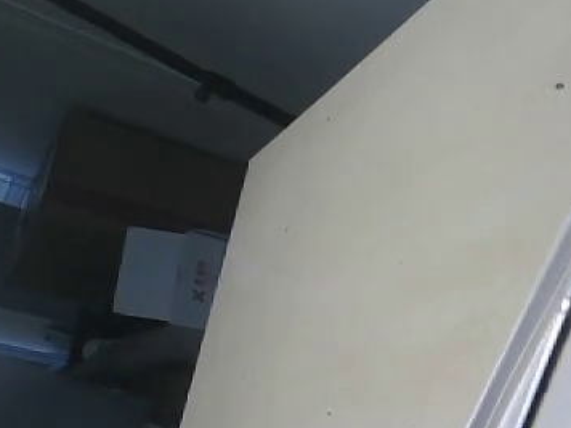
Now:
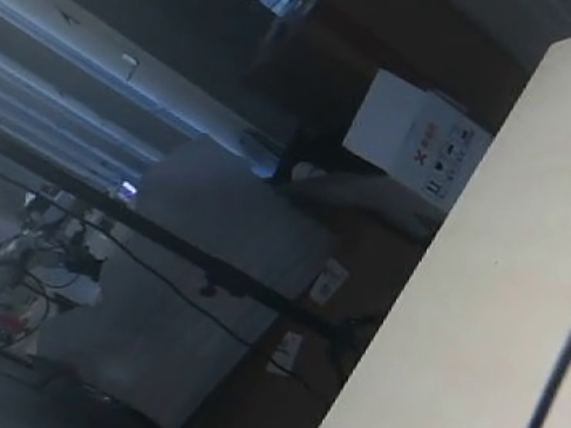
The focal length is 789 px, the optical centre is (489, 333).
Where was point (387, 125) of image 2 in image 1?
[154, 278]
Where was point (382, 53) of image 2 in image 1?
[132, 212]
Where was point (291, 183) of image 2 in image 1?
[83, 365]
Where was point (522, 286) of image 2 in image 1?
[265, 389]
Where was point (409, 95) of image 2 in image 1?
[168, 242]
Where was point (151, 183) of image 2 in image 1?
out of view
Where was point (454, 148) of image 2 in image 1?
hidden
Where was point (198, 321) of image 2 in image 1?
out of view
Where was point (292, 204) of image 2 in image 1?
[93, 384]
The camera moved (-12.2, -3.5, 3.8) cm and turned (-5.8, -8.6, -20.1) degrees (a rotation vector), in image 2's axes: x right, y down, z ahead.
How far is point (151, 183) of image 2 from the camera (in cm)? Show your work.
In image 1: out of view, so can't triangulate
Depth ≈ 192.2 cm
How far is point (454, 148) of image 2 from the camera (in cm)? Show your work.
In image 1: hidden, so can't triangulate
Depth ≈ 178.7 cm
